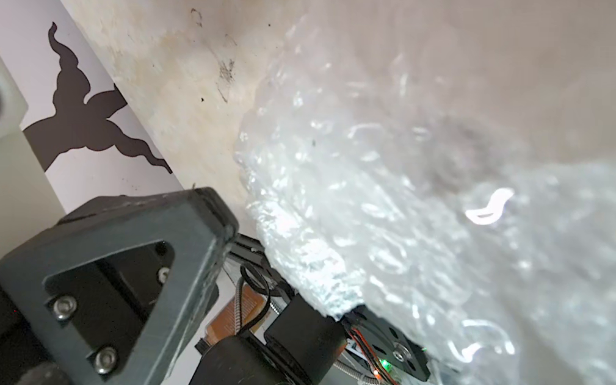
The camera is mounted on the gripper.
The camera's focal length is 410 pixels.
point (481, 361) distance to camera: 4 inches
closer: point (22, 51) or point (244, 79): Point (244, 79)
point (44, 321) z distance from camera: 5 inches
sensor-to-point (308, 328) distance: 15 inches
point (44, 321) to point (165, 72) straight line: 11 inches
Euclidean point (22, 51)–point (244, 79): 16 inches
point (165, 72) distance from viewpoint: 15 inches
